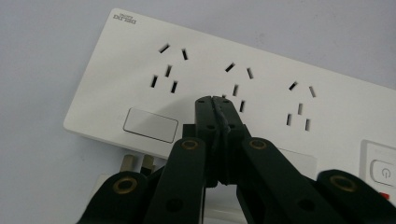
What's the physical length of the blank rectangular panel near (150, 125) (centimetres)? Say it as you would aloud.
Three centimetres.
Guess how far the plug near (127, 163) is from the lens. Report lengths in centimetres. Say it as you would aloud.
Thirteen centimetres.
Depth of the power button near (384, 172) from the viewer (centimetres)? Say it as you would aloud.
Thirteen centimetres.
